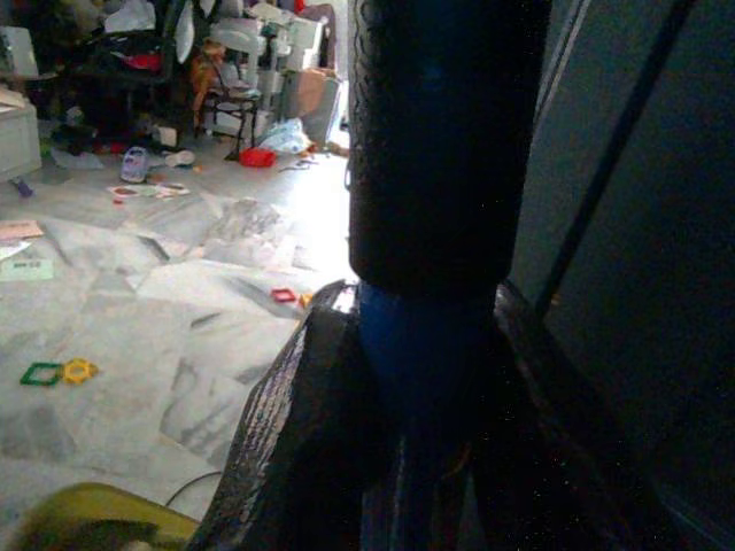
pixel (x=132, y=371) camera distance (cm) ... 109.3
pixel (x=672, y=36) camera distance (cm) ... 29.3
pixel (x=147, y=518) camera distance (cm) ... 54.8
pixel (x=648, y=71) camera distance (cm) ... 30.4
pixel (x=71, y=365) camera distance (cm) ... 107.2
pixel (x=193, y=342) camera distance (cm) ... 122.3
